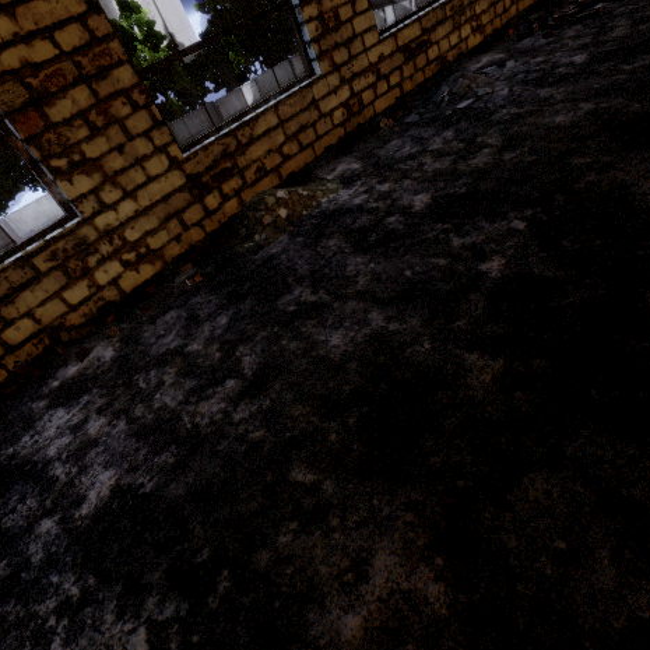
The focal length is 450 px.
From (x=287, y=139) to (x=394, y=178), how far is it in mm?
2307

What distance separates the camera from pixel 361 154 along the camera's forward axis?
7558mm

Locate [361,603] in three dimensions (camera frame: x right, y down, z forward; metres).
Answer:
(0.19, 1.45, 2.19)

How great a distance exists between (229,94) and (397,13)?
48.8 ft

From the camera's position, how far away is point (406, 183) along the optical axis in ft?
19.9

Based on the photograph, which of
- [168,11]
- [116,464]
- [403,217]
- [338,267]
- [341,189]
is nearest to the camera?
[116,464]

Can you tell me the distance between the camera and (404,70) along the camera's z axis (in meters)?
9.14

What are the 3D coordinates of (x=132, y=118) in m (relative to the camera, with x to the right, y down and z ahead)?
(-2.40, -2.56, 6.13)

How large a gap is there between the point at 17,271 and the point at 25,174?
70.8ft

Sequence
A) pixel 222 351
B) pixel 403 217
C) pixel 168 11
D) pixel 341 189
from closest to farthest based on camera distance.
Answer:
pixel 222 351, pixel 403 217, pixel 341 189, pixel 168 11

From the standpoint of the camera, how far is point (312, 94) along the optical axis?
784 centimetres

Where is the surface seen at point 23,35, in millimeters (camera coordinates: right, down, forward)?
(-3153, -3005, 5295)

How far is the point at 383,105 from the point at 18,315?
710 centimetres

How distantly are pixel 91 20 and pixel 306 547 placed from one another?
620 centimetres

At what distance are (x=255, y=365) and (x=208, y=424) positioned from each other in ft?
2.25

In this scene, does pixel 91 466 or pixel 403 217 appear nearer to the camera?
pixel 91 466

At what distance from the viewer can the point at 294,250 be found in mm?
5688

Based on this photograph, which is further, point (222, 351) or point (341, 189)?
point (341, 189)

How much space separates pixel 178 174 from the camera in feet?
21.8

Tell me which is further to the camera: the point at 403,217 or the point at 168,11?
the point at 168,11

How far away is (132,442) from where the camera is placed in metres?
3.92

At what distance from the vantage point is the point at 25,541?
3443 mm

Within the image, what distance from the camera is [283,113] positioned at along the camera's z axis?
7.55m
